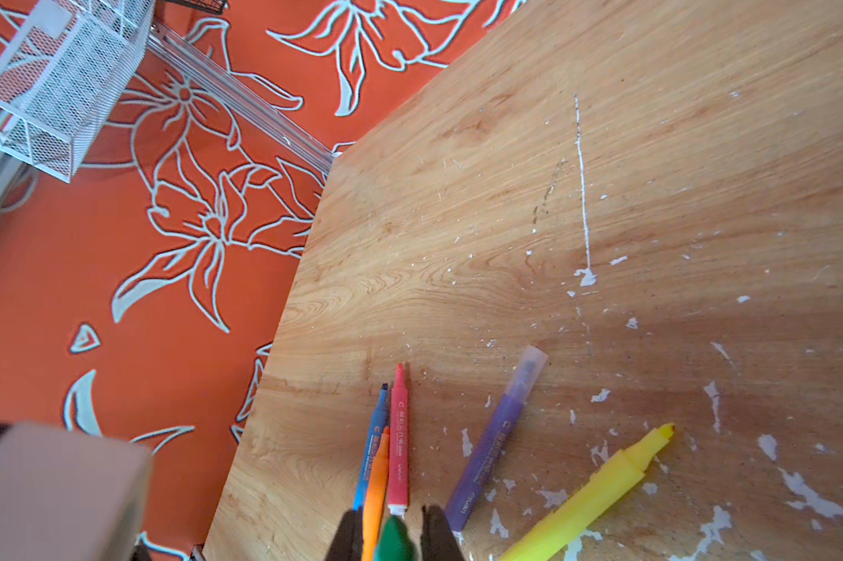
For the blue pen @ 374,440, the stationary target, which direction must the yellow pen @ 586,498 be moved horizontally in the image?
=> left
Would the gripper fingertips overshoot the blue pen @ 374,440 given a forward move of 9 centimetres? (yes/no)
=> no
Straight-line from the fingertips, is the purple pen @ 487,457 at most 10 centimetres away? (yes/no)
=> no
Does 3 centimetres of forward motion undershoot the yellow pen @ 586,498, in terms of where the gripper's fingertips end up? (yes/no)
=> yes
